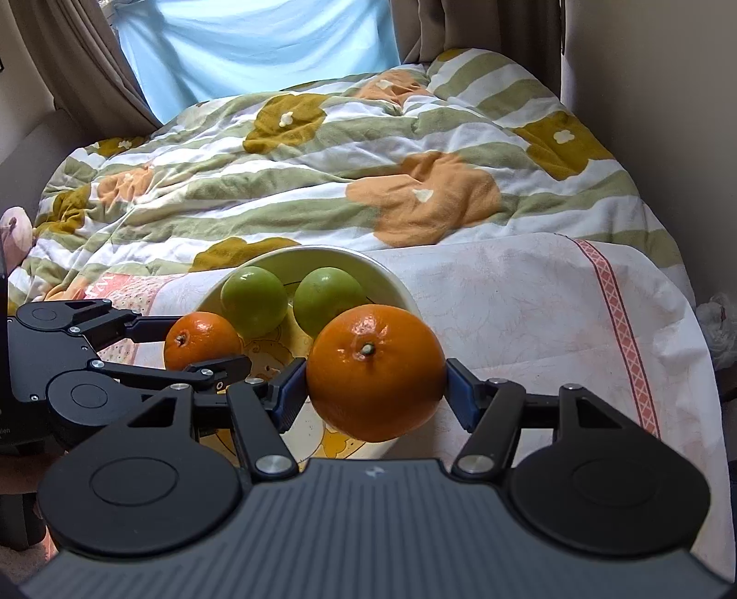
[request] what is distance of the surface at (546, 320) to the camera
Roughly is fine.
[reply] It's roughly 25 centimeters from the lens.
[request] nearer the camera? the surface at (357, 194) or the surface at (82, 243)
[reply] Looks like the surface at (357, 194).
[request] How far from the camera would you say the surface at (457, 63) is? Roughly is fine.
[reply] It's roughly 85 centimeters from the lens.
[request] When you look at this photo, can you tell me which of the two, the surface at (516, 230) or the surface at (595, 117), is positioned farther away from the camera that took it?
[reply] That's the surface at (595, 117).
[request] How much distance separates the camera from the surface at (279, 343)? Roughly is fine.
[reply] 27 centimeters.
